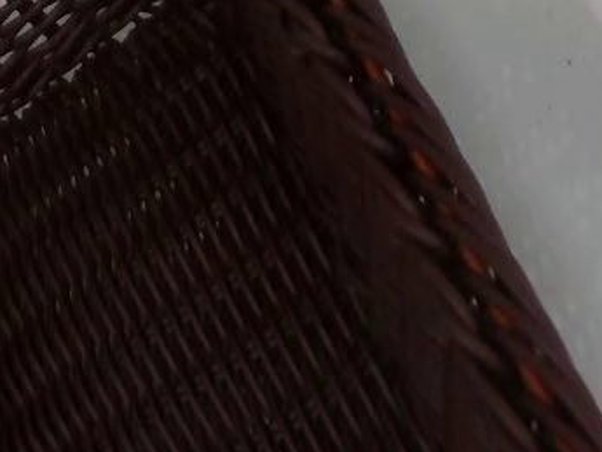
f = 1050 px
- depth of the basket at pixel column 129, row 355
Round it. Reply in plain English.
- From the lens, the basket at pixel column 129, row 355 is about 31 centimeters away.
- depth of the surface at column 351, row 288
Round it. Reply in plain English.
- From the lens, the surface at column 351, row 288 is about 29 centimeters away.
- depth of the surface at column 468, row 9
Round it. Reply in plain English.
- From the lens, the surface at column 468, row 9 is about 30 centimeters away.
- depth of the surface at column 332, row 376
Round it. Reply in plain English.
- From the lens, the surface at column 332, row 376 is about 28 centimeters away.
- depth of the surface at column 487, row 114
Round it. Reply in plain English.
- From the lens, the surface at column 487, row 114 is about 29 centimeters away.
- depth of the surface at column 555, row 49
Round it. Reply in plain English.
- From the lens, the surface at column 555, row 49 is about 29 centimeters away.
